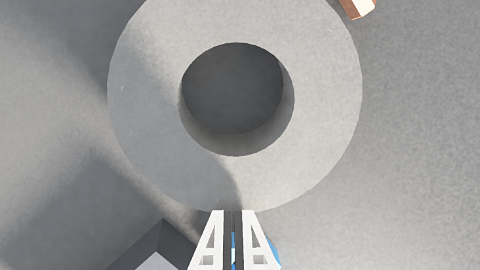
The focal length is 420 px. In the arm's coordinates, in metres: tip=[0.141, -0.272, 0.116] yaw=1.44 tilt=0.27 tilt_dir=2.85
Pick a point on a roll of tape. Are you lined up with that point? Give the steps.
Roll of tape: pixel (262, 151)
Where the gripper would land: (229, 191)
Offset right in the picture ≈ 0.008 m
Offset up in the picture ≈ 0.022 m
Picture right, in the arm's axes = (cos(yaw), sin(yaw)) = (cos(1.44), sin(1.44)) = (0.130, 0.991)
Picture up, in the arm's axes = (-sin(yaw), cos(yaw)) = (-0.991, 0.130)
Move = offset right * picture right + offset up * picture up = 0.008 * (0.130, 0.991) + 0.022 * (-0.991, 0.130) = (-0.021, 0.011) m
New position = tip + move = (0.141, -0.272) + (-0.021, 0.011) = (0.120, -0.261) m
Length of the move = sqrt((-0.021)^2 + 0.011^2) = 0.024 m
Lined up (within 0.02 m)? 0.024 >= 0.02, so no
